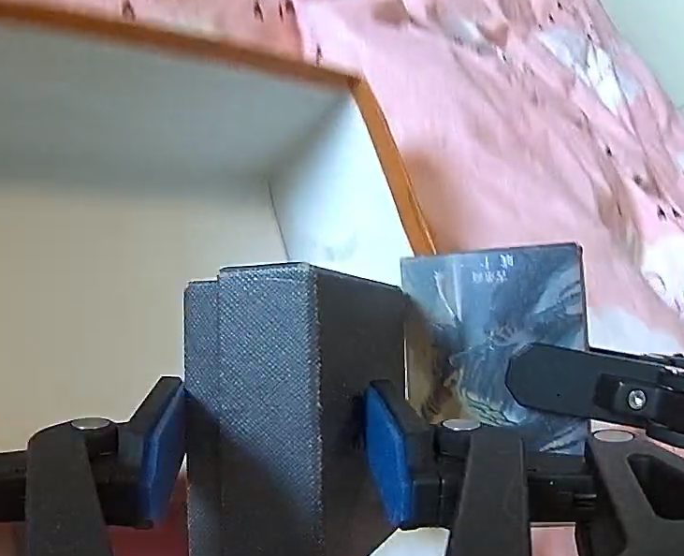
1. Point to the glossy printed photo card box. Write 'n/a' for anything that's not in the picture.
(505, 325)
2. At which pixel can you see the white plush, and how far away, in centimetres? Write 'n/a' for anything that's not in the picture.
n/a
3. Estimate the distance between the camera and the point at (575, 60).
102.4 centimeters
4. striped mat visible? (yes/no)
No
5. Pick the nearer of the point at (23, 98) and the point at (284, 543).
The point at (284, 543)
